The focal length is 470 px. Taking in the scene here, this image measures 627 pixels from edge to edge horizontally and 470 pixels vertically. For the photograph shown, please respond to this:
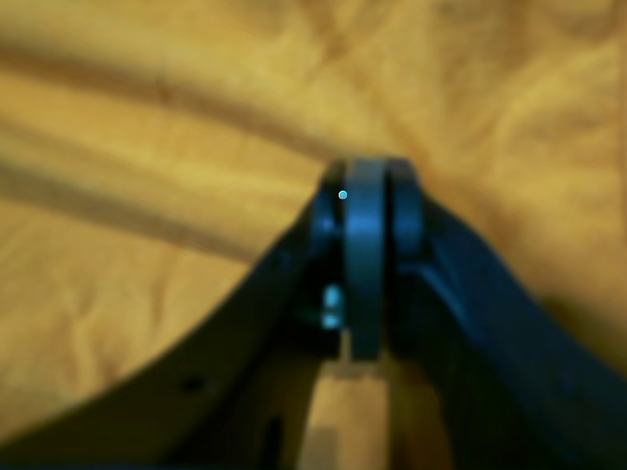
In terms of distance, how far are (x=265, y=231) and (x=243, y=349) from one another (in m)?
0.066

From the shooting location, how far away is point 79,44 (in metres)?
0.138

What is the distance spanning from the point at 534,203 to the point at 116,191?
111 millimetres

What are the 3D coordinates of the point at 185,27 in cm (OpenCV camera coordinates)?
(-3.4, -5.6, 13.3)

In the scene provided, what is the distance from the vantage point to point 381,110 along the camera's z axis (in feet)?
0.392

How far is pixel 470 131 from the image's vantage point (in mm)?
116

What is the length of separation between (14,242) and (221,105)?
71 millimetres

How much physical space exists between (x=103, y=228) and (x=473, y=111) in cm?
10.5

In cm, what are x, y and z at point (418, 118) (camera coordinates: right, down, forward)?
(2.7, -3.0, 11.7)

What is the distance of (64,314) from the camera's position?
144 mm

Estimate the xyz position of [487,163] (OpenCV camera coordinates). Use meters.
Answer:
(0.044, -0.018, 0.115)

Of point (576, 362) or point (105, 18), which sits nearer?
point (576, 362)

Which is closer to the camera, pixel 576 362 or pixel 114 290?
pixel 576 362

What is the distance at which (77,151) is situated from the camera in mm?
139

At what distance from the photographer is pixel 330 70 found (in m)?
0.123

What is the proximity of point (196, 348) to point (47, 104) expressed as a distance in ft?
0.354

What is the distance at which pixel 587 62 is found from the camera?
10.9cm

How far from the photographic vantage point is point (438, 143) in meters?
0.117

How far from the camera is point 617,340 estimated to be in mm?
109

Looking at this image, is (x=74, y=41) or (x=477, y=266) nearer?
(x=477, y=266)
